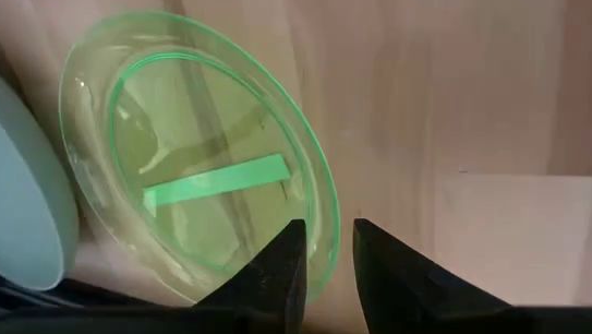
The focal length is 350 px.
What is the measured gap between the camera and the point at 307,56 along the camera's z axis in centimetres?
13.1

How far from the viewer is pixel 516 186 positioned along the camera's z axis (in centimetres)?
12.0

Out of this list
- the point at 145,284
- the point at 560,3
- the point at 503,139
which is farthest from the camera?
the point at 145,284

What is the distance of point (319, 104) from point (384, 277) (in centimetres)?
7.6

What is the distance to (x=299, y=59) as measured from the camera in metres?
0.133

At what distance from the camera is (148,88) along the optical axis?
0.172 meters

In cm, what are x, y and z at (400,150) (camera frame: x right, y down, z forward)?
(3.9, -0.6, 13.2)

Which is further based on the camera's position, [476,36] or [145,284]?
[145,284]

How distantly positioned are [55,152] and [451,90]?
0.238 metres

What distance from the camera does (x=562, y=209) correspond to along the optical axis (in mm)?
117

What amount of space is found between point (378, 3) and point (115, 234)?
22.6 centimetres

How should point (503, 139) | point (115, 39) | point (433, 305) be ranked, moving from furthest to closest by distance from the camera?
point (115, 39), point (503, 139), point (433, 305)

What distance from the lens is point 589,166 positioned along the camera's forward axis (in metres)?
0.108

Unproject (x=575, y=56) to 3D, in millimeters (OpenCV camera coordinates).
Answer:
(78, -31, 98)

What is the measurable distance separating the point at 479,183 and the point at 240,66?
10.2cm

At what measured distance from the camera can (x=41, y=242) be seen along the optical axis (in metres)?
0.265

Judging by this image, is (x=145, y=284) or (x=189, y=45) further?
(x=145, y=284)

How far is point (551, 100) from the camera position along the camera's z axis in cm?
10.5

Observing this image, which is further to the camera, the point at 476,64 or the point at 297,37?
the point at 297,37

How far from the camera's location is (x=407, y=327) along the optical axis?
7.0 centimetres

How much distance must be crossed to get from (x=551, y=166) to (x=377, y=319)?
7.7cm

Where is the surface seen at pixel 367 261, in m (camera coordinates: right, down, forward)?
(0.019, 0.025, 0.093)

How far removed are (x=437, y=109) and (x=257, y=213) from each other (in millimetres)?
98
